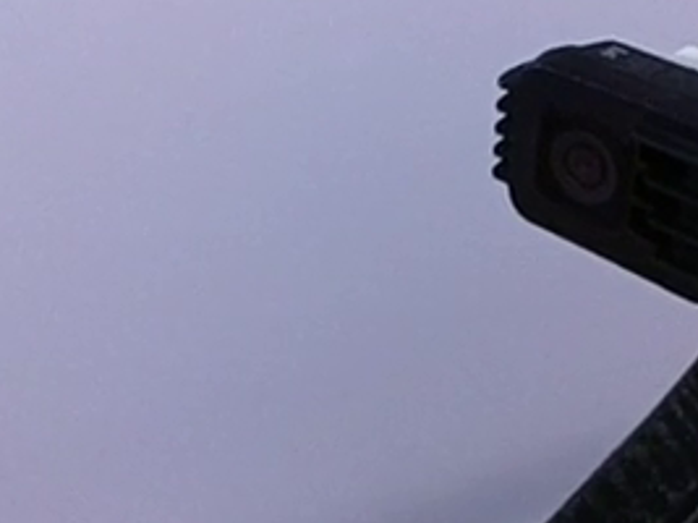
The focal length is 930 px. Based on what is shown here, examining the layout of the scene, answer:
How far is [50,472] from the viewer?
507 mm

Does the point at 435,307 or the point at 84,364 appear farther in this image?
the point at 435,307

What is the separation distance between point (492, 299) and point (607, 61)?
403mm

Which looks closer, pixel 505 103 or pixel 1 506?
pixel 505 103

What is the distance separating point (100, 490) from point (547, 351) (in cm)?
28.9

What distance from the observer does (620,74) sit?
0.521 ft

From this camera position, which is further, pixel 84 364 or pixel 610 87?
pixel 84 364

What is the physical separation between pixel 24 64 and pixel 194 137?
4.01 inches

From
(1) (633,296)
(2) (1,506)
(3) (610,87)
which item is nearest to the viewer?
(3) (610,87)

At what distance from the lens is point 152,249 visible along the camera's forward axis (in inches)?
19.77

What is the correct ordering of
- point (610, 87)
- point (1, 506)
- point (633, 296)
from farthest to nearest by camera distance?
point (633, 296)
point (1, 506)
point (610, 87)

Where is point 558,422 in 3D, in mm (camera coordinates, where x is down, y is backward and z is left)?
(105, -587, -136)

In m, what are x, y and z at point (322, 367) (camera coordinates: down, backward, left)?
(0.061, -0.538, 0.016)

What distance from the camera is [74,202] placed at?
0.487 metres

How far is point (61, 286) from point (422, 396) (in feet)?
0.736

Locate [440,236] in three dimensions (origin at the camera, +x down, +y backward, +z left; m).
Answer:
(-0.015, -0.544, -0.054)

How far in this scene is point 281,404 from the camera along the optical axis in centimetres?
53.6

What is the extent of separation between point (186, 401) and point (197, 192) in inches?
4.64

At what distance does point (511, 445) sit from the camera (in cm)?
58.0

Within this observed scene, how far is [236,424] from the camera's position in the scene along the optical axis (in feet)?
1.742

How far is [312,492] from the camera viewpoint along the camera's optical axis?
0.551 metres

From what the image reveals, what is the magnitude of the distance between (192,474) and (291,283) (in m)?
0.126

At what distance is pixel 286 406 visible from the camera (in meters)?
0.537
